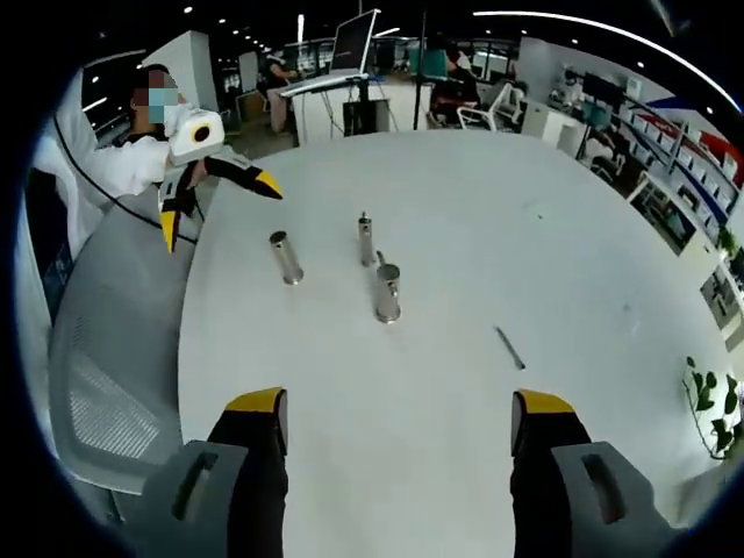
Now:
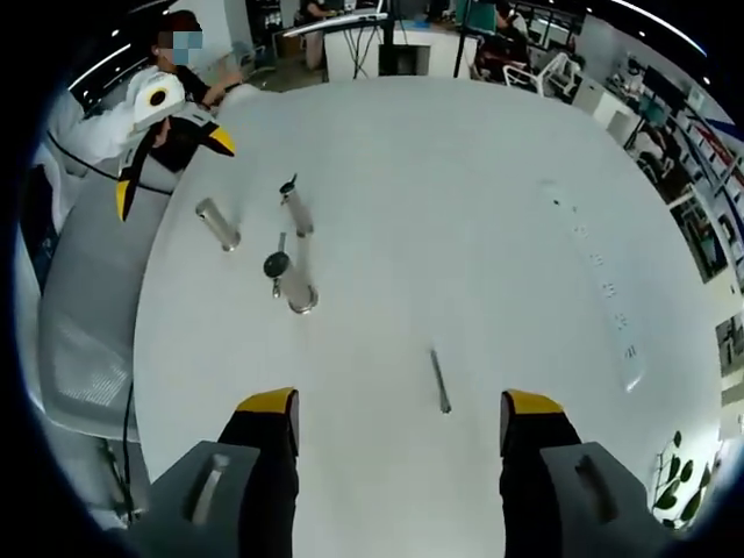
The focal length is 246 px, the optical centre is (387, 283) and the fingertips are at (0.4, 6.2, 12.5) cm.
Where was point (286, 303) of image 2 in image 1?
[375, 319]
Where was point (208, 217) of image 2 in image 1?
[282, 249]
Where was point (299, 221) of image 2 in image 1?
[365, 250]
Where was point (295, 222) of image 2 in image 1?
[361, 252]
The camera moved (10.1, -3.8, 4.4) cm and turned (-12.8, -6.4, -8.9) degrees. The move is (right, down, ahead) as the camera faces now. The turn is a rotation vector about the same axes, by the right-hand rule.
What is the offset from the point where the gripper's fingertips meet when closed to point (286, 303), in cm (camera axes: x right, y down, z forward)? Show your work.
In image 1: (375, 319)
Lens distortion: small
Corrected for the turn = (375, 319) rotated by (12.8, 6.4, 8.9) degrees = (401, 264)
Shift in x = 401 - 286 = 115 px
Pixels from centre = 401 - 387 = 14 px
Depth = (focal length * move right - pixels from centre * move ahead) / shift = (246 * 10.1 - 14 * 4.4) / 115 = (2484.6 - 61.6) / 115 = 2423 / 115 = 21.1 cm
Right of the camera ≈ -9.2 cm
Down from the camera ≈ 1.8 cm
Offset = (right, down, depth) - fingertips = (-9.2, 1.8, 21.1) - (0.4, 6.2, 12.5) = (-9.6, -4.4, 8.6) cm
Between the fingers? no
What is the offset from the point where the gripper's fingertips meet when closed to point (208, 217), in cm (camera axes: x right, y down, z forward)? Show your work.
In image 1: (282, 249)
Lens distortion: too large to triangulate
Depth ≈ 18.1 cm
Right of the camera ≈ -16.9 cm
Down from the camera ≈ -6.2 cm
Offset = (right, down, depth) - fingertips = (-16.9, -6.2, 18.1) - (0.4, 6.2, 12.5) = (-17.3, -12.4, 5.6) cm
Between the fingers? no
